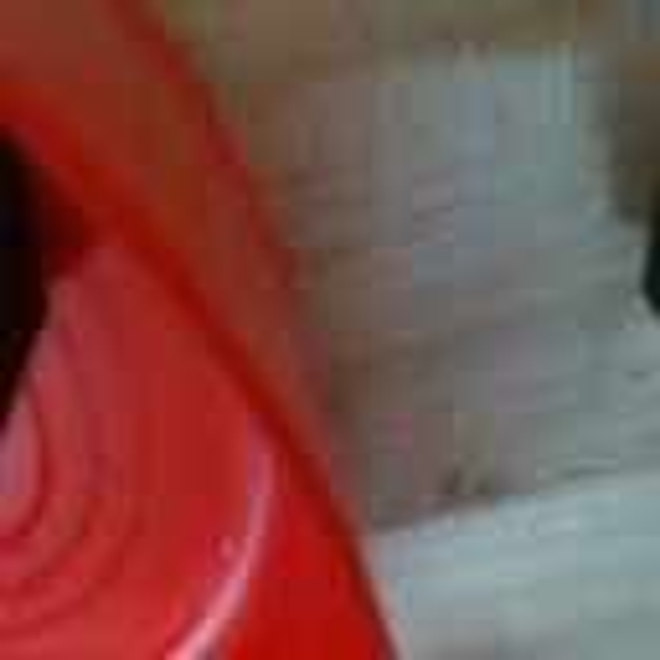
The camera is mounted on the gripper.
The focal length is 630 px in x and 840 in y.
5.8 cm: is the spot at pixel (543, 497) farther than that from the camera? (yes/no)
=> yes
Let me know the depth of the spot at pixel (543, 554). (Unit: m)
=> Estimated at 0.093 m.
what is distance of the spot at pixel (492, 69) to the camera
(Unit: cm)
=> Estimated at 6.7 cm.
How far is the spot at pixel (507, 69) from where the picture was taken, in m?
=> Roughly 0.067 m from the viewpoint.
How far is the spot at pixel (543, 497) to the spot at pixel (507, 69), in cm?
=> I'd say 4.5 cm.
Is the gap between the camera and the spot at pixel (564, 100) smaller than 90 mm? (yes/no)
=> yes
